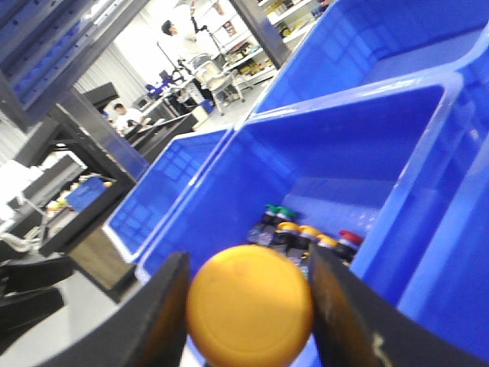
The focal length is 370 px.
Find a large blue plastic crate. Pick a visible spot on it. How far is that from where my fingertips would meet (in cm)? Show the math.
Where the fingertips would meet: pixel (249, 277), depth: about 11.7 cm
Large blue plastic crate: pixel (160, 189), depth: about 102.6 cm
Forward = object depth - fingertip depth = 102.6 - 11.7 = 90.9 cm
Right of the fingertips: about -23.8 cm
Down from the fingertips: about 0.6 cm
Total distance = sqrt(forward^2 + right^2 + down^2) = sqrt(90.9^2 + (-23.8)^2 + 0.6^2) = 94.0 cm
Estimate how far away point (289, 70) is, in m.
0.728
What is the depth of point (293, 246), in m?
0.552
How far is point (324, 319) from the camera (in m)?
0.098
